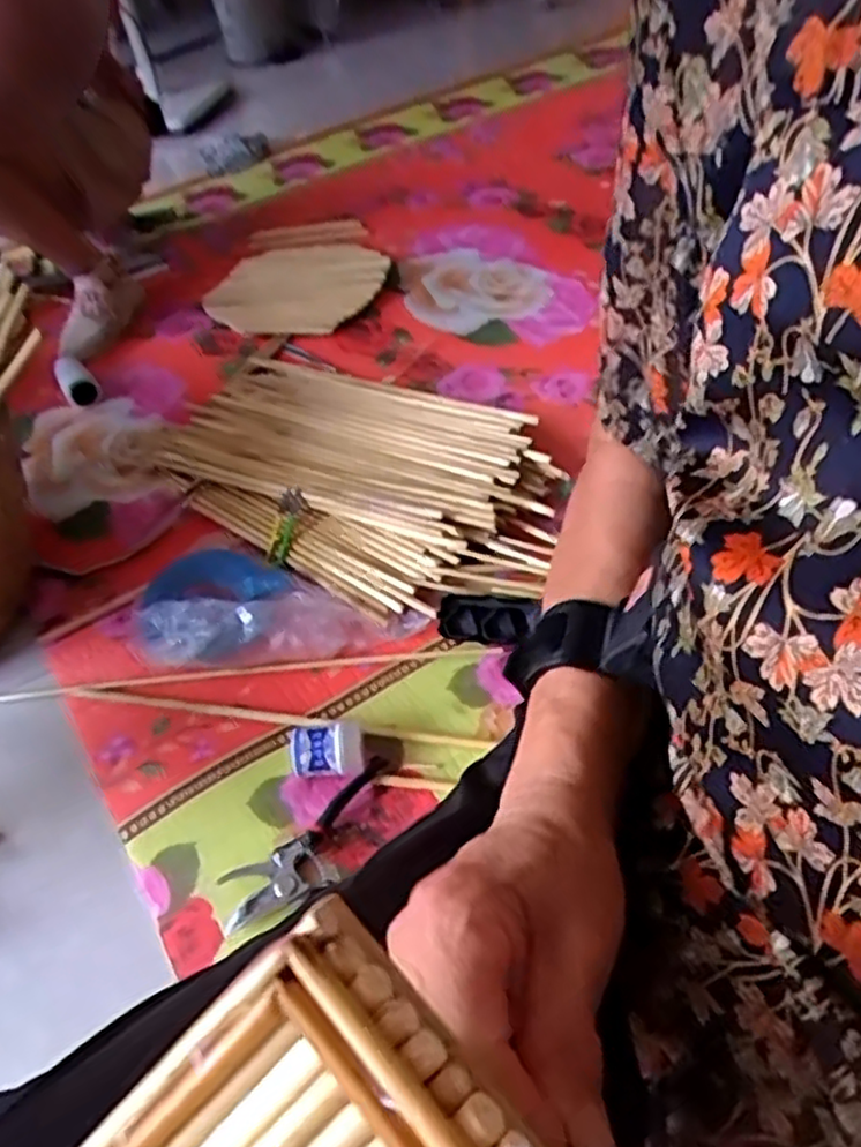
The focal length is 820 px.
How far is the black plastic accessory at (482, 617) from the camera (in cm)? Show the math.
Edges: (436, 616), (534, 624)
Actual size: about 10.6 cm
Size in the image = sqrt((534 - 436)^2 + (624 - 616)^2) = 98 px
Distance from the camera = focal length * actual size / size in the image = 820 * 10.6 / 98 = 88.7 cm
